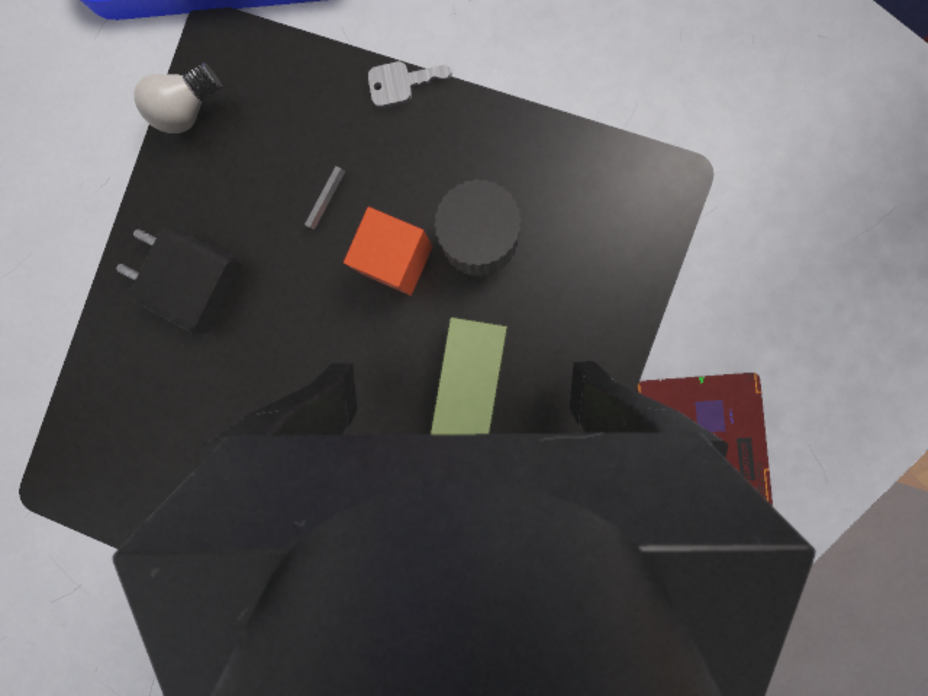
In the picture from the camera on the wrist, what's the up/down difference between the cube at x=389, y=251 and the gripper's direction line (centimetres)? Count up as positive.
+5.2
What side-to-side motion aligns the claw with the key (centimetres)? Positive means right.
-3.0
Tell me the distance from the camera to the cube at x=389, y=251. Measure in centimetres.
18.1
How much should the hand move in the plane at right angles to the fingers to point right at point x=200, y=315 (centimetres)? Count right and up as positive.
-12.3, +2.2
